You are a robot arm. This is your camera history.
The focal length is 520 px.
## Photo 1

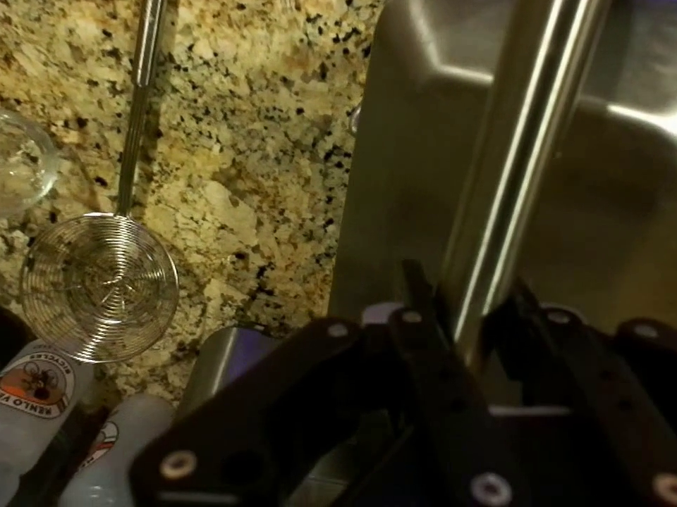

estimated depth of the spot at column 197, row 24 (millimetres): 432
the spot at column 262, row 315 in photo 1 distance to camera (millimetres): 552
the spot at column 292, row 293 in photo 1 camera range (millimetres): 540
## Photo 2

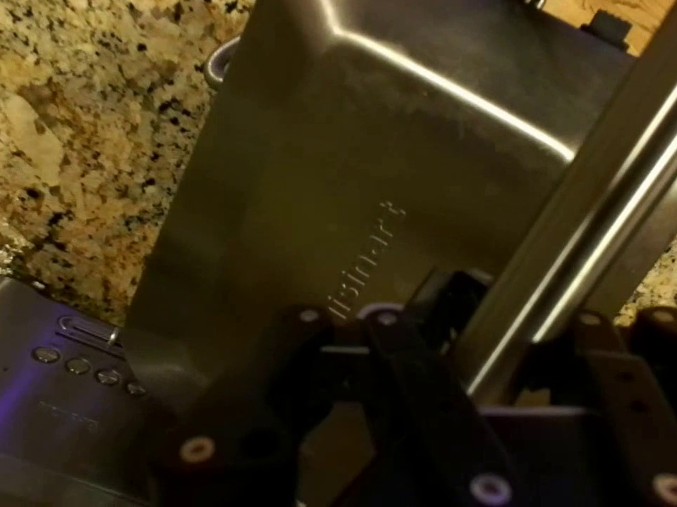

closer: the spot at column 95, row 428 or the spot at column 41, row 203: spot at column 95, row 428
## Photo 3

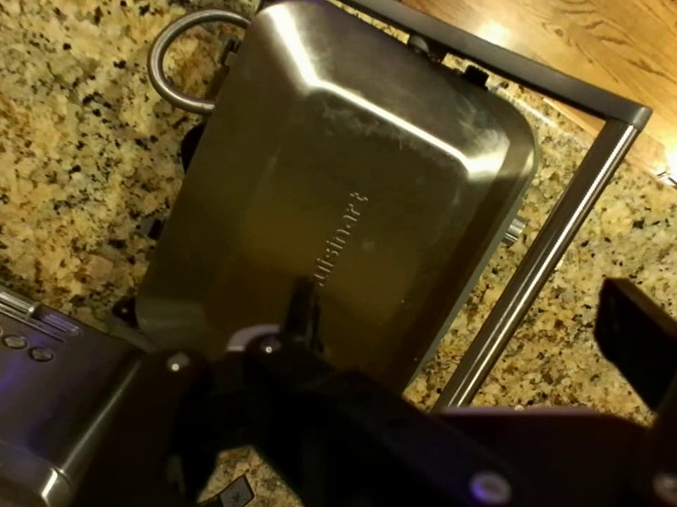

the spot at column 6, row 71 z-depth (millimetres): 478
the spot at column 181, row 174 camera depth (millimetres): 506
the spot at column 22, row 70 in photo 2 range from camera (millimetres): 415
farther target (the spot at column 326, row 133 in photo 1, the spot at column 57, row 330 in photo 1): spot at column 57, row 330 in photo 1
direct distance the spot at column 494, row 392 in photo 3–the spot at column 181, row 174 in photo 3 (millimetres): 405
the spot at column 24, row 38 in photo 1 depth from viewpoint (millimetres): 439
